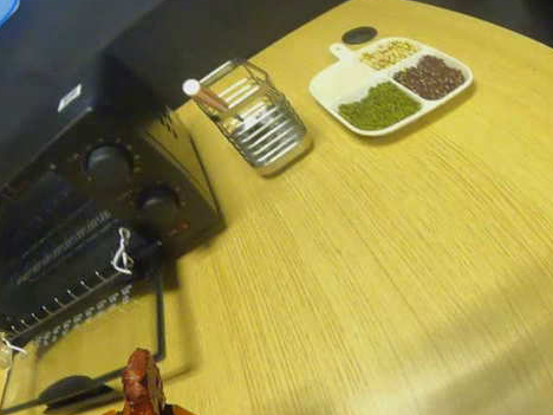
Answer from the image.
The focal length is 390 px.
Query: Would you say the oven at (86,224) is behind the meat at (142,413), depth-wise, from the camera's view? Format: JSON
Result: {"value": true}
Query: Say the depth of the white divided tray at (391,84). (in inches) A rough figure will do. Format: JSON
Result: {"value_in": 14}
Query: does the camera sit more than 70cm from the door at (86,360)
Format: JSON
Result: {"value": false}
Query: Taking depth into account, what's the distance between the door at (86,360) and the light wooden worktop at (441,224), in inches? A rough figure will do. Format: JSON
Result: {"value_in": 13}
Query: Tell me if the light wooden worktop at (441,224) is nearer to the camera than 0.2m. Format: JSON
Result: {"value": false}
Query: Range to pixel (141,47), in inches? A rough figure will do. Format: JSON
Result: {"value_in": 20}
